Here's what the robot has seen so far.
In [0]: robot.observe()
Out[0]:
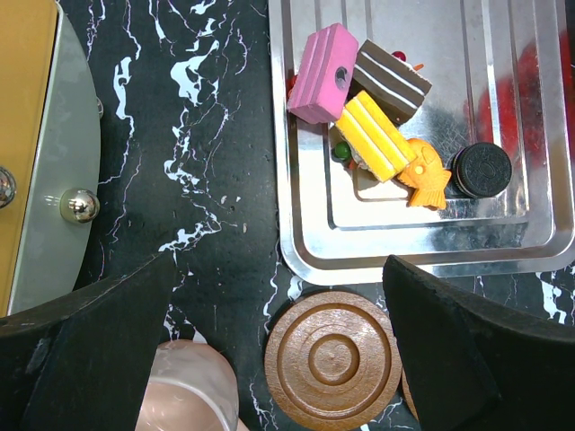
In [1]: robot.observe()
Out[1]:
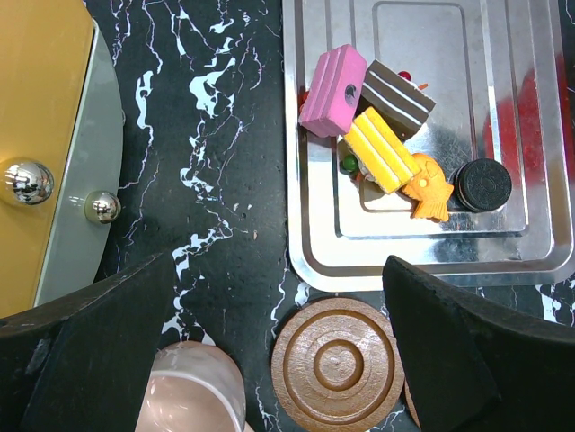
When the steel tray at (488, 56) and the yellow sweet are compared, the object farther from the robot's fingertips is the steel tray.
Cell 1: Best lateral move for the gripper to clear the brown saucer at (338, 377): left.
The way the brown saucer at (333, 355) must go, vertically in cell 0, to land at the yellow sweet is up.
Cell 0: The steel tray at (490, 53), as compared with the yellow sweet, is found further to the right in the image.
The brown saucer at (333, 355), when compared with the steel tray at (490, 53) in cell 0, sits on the left.
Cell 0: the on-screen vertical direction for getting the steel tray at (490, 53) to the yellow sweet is down
